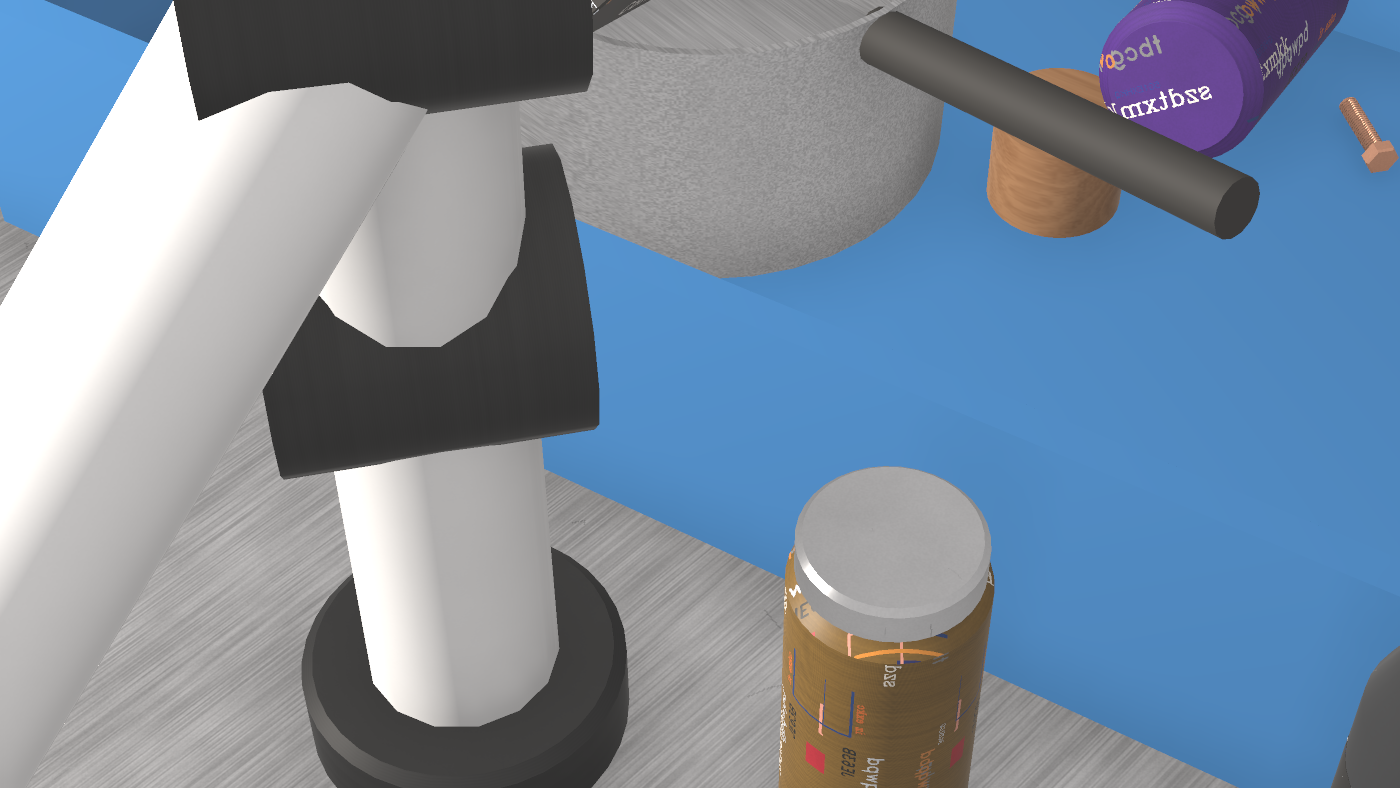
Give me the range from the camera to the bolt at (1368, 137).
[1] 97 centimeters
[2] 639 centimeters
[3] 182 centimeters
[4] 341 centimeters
[1]
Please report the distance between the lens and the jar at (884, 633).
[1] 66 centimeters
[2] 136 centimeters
[1]
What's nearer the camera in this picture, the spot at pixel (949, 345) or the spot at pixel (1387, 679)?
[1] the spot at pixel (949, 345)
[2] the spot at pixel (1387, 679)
[2]
